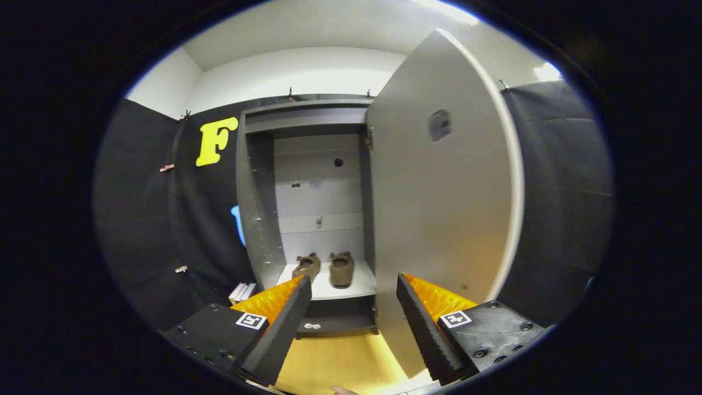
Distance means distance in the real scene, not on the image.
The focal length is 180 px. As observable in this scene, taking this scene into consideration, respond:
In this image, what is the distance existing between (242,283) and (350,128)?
84.3cm

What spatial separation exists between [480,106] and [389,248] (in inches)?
14.14

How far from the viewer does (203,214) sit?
68.2cm

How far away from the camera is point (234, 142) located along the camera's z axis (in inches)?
28.38

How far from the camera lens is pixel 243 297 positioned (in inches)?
19.96

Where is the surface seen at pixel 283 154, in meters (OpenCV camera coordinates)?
(-0.285, -0.226, 0.648)

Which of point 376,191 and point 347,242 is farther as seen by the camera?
point 347,242

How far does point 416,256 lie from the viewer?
0.908 ft

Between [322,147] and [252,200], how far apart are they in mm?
373

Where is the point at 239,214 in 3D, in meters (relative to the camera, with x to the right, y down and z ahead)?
(-0.286, 0.027, 0.377)

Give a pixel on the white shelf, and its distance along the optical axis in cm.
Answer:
(329,288), 50.4 cm

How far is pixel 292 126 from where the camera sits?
1.311 feet

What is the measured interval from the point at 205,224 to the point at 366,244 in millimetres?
820

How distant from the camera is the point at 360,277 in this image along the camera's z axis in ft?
1.877

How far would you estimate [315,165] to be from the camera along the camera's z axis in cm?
67.6

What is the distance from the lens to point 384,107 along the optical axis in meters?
0.332

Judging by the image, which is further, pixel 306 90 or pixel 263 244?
pixel 306 90

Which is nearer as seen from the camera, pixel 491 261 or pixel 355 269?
pixel 491 261
